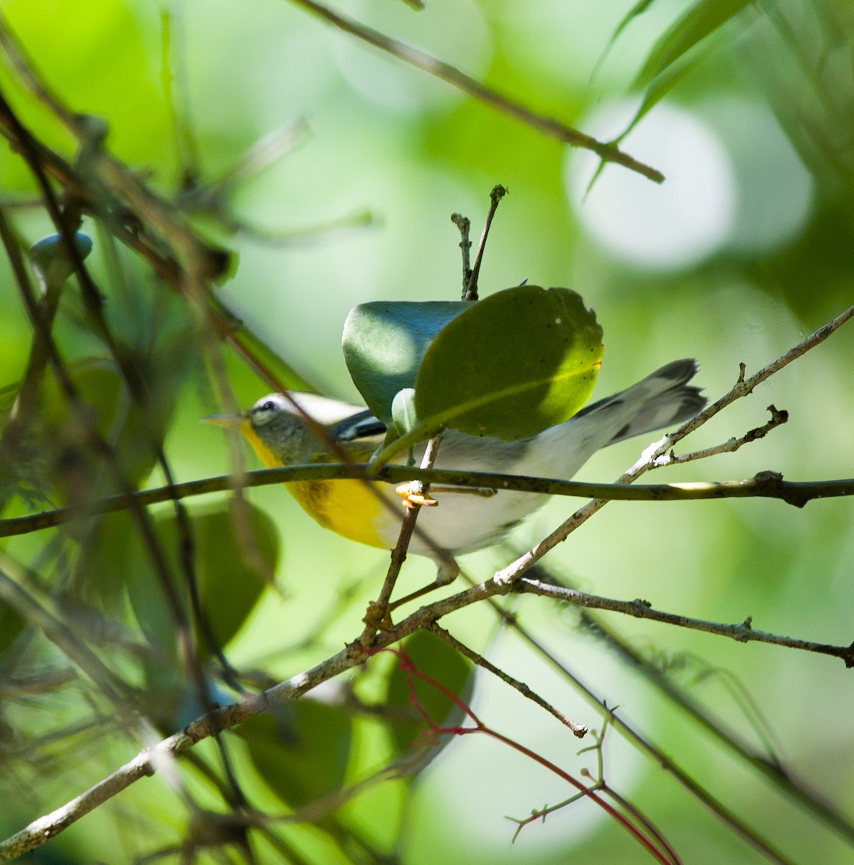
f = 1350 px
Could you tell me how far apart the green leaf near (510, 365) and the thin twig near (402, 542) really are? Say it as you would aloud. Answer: Two inches.
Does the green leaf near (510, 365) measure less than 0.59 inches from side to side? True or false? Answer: False.
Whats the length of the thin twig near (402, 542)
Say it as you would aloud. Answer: Two inches.
